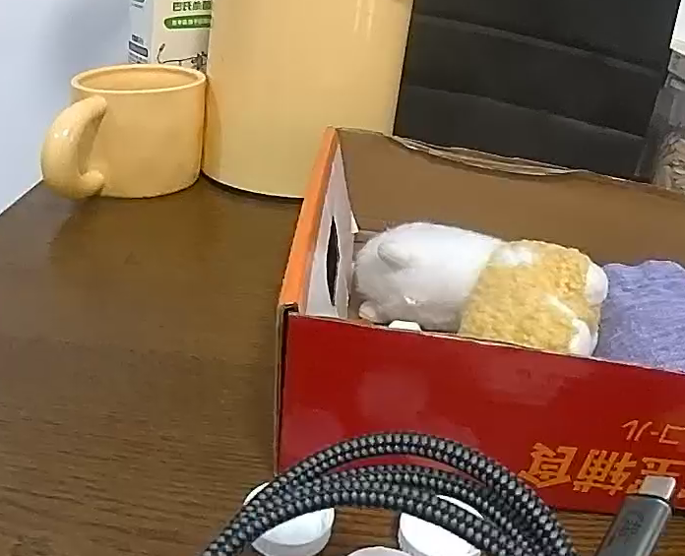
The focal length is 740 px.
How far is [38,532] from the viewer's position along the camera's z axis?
221 millimetres

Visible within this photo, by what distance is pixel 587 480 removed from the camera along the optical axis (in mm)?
245

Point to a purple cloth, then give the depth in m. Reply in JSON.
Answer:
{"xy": [676, 320], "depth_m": 0.315}

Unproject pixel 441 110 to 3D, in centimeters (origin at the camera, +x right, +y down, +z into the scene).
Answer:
(8.1, -14.4, 61.1)

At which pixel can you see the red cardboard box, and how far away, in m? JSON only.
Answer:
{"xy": [596, 443], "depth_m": 0.235}

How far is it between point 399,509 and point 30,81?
0.751 metres

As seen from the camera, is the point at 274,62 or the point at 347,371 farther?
the point at 274,62

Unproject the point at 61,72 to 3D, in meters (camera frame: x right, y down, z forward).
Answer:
(-0.303, -0.233, 0.740)

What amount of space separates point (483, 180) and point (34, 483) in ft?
0.982

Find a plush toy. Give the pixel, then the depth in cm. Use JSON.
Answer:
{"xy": [470, 266], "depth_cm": 32.6}

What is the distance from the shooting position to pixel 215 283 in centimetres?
38.6

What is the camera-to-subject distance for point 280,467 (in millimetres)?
250

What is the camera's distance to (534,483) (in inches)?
9.71

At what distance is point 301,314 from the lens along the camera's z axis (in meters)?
0.221

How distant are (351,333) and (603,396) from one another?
84 mm

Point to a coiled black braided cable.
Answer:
(297, 503)

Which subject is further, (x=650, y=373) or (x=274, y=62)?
(x=274, y=62)

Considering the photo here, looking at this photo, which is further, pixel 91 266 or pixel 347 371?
pixel 91 266

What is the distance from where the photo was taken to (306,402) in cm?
23.4

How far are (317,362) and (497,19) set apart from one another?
0.449 metres

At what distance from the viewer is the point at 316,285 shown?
0.272 meters
